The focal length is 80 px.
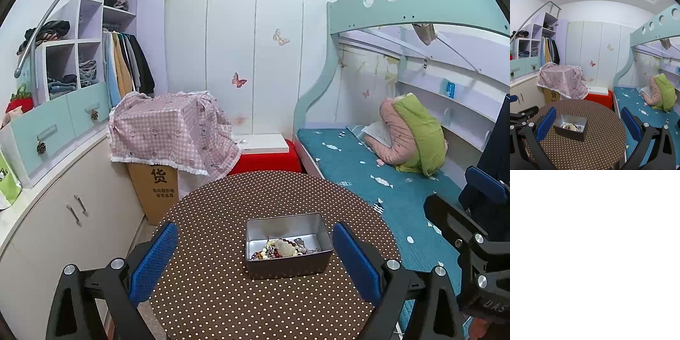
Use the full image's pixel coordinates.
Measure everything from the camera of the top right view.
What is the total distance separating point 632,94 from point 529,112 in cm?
161.3

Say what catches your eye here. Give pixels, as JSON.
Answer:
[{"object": "tin", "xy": [571, 129]}]

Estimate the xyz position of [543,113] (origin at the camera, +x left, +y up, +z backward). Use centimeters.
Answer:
(32.7, -18.6, -42.2)

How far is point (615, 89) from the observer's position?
1620 mm

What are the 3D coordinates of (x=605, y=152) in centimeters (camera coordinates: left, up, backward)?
(-5.4, -28.6, -25.2)

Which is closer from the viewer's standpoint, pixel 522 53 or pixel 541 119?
pixel 541 119

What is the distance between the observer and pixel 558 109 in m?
0.495

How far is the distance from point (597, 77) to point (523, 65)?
4.672ft

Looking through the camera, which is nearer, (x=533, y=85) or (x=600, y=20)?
(x=533, y=85)

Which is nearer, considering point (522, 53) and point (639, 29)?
point (522, 53)

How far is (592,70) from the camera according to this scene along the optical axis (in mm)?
1712

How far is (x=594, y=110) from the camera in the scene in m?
0.534

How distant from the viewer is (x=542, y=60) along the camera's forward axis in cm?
110.7

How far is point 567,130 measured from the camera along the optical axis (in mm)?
280

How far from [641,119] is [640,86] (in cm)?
109.2

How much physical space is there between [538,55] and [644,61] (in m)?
2.162

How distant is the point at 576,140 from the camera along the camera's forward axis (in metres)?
0.301

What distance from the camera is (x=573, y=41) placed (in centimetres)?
151.9
